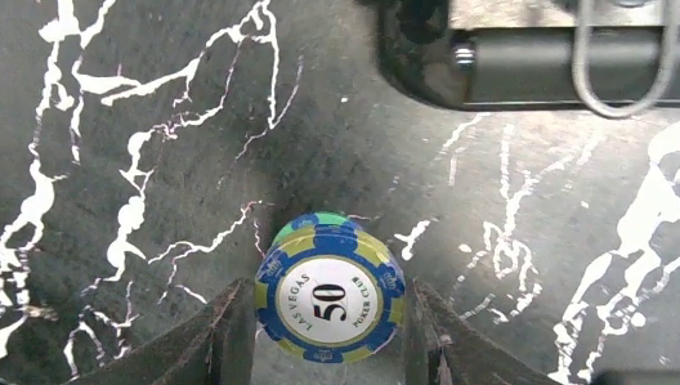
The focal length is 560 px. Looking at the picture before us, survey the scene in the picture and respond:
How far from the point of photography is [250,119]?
0.635ft

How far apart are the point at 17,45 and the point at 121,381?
156 millimetres

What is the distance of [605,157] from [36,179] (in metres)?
0.200

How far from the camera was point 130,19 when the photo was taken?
189mm

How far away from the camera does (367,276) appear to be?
142 mm

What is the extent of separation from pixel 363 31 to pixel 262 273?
88mm

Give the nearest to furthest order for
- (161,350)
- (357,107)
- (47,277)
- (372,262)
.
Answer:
(161,350), (372,262), (357,107), (47,277)

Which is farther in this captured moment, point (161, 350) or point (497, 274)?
point (497, 274)

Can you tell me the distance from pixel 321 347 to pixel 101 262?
103 mm

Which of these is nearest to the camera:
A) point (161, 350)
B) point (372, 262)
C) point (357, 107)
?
point (161, 350)

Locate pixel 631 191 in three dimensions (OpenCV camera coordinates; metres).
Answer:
(0.102, 0.000, 0.192)

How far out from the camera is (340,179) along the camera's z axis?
19.6 cm

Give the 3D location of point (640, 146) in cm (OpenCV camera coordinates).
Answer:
(10.3, -1.6, 18.8)

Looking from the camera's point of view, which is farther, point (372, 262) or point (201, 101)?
point (201, 101)

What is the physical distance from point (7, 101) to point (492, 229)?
175mm

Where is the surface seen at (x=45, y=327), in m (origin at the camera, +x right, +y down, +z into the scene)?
(-0.114, 0.052, 0.216)

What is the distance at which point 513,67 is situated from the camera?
0.535 ft

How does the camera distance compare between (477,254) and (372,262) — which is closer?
(372,262)

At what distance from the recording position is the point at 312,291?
0.471 feet

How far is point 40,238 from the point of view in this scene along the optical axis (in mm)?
208

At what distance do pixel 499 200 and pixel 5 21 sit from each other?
0.177 metres

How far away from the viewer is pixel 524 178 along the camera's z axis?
0.193 meters

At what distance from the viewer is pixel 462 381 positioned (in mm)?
77
